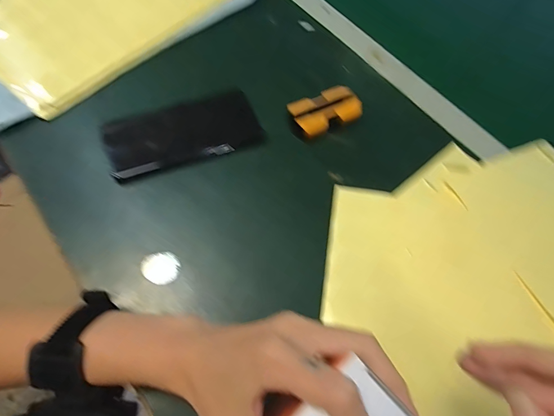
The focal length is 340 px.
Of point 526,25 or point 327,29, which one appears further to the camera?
point 526,25

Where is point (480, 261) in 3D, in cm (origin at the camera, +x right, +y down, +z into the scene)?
(18.4, 4.9, 30.8)

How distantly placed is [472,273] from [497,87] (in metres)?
0.65

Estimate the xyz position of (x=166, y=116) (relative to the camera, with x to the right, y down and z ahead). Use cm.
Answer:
(-11.4, -9.4, 35.2)

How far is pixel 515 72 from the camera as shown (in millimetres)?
736

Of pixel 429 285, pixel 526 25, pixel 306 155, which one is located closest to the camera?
pixel 429 285

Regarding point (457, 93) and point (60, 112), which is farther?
point (457, 93)

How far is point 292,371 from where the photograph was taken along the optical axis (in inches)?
6.40

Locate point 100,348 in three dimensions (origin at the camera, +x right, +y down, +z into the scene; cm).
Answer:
(-11.2, 8.9, 21.7)

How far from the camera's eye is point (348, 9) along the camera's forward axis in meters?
0.82

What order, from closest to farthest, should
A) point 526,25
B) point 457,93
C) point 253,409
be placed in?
point 253,409, point 526,25, point 457,93

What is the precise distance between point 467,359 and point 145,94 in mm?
373

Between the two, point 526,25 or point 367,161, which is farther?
point 526,25

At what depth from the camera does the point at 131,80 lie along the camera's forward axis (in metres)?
0.39

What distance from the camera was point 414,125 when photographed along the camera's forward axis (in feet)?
1.26

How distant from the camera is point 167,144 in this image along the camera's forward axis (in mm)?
339

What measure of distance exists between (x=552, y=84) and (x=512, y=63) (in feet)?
0.30

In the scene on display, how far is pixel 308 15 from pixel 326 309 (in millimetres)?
389

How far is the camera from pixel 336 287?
295 millimetres

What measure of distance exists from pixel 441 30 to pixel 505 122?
259 millimetres

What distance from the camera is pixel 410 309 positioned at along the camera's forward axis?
0.28m

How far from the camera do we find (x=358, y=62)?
0.43m

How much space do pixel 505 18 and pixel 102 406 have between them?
0.95m
